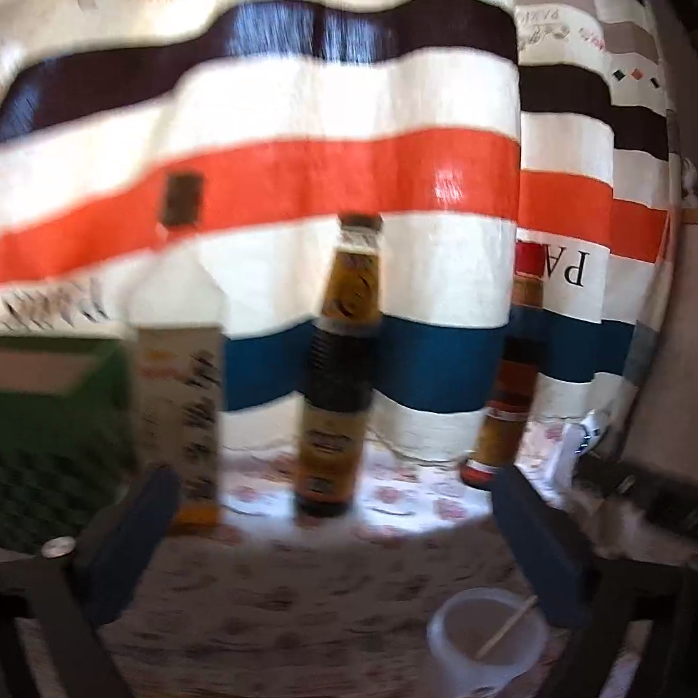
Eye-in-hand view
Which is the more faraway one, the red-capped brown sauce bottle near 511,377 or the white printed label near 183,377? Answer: The red-capped brown sauce bottle
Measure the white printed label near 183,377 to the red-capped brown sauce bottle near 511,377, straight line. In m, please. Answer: About 0.292 m
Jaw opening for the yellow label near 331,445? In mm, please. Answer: About 49 mm
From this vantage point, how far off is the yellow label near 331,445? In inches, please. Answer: About 11.5 in
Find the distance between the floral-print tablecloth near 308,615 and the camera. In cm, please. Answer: About 28.8 cm
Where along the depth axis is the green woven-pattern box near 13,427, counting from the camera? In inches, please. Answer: About 6.5 in
